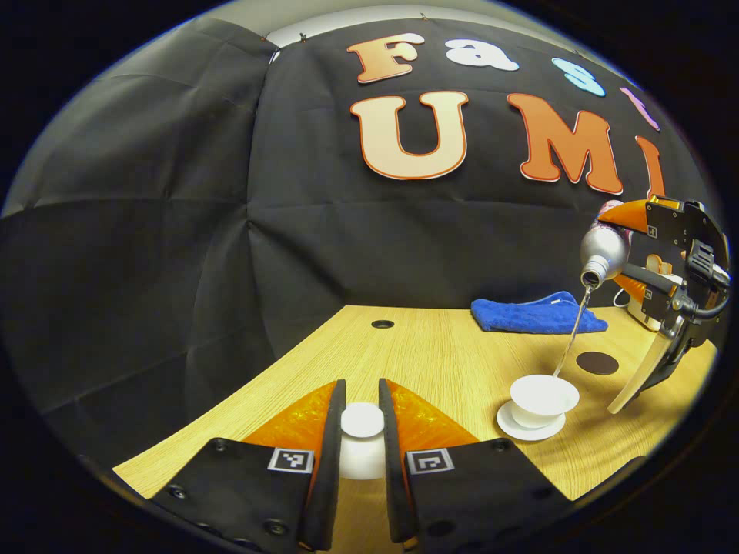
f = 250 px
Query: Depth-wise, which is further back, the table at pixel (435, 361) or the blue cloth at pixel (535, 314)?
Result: the blue cloth
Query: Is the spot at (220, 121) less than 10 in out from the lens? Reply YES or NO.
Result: NO
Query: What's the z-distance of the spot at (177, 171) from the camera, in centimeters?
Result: 36.7 cm
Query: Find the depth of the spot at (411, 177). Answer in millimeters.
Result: 592 mm
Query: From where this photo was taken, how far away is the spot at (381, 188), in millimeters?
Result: 616 mm
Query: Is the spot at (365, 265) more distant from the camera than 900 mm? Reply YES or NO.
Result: NO
